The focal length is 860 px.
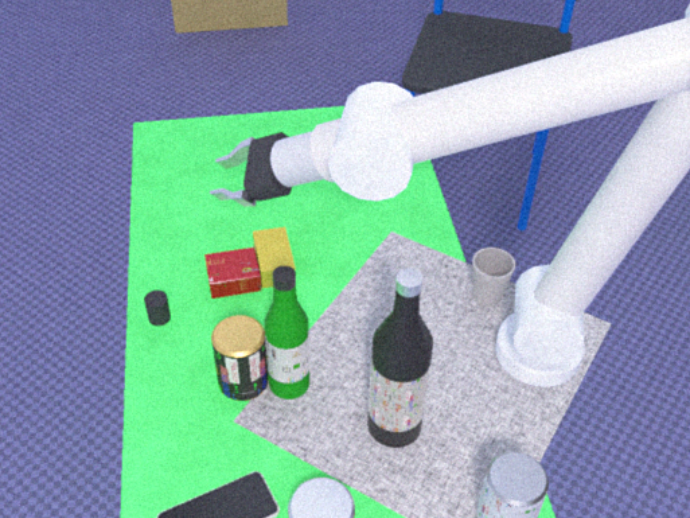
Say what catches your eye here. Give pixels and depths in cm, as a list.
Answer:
- bottle [400,367]: 105.1 cm
- can [322,513]: 107.1 cm
- cup [491,265]: 136.5 cm

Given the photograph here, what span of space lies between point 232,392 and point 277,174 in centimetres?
33.5

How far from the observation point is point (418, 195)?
155.0cm

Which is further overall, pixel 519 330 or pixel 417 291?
pixel 519 330

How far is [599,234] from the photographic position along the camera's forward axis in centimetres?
107.2

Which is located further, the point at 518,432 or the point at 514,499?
the point at 518,432

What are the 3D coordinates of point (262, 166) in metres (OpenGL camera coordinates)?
(-0.104, 0.117, -1.083)

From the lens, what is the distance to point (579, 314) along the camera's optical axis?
1183 millimetres

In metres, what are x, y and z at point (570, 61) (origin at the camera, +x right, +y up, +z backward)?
(0.240, 0.210, -0.920)

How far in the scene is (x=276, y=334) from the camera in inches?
44.60

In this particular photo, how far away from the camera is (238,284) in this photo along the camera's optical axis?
4.449ft

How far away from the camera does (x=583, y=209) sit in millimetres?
2703

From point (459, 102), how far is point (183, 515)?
61.9 cm

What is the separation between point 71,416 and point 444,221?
1.16m

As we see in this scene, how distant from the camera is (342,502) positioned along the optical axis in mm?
1082

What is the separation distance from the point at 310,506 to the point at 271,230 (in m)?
0.51

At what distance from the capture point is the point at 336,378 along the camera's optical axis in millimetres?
1259

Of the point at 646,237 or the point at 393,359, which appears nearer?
the point at 393,359
